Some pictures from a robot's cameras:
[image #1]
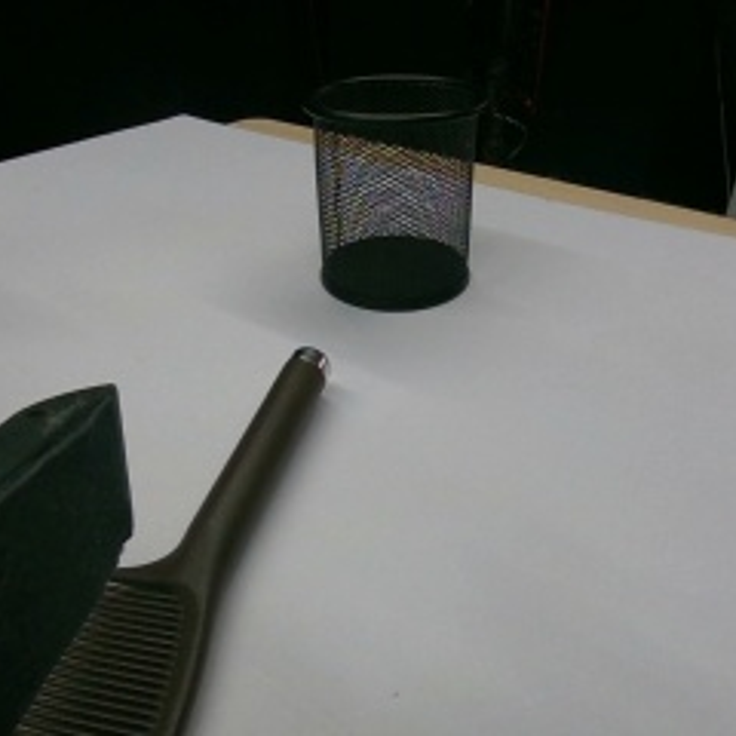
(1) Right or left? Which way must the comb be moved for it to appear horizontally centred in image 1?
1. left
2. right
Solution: 2
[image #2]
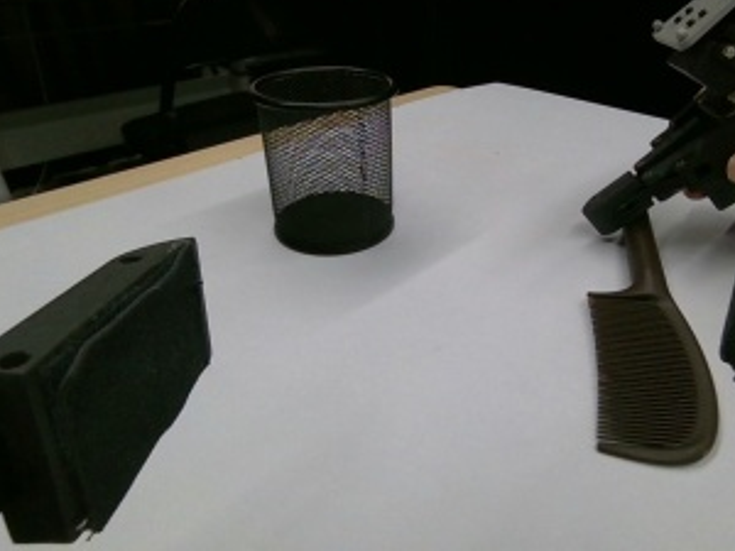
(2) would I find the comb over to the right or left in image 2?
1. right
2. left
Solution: 1
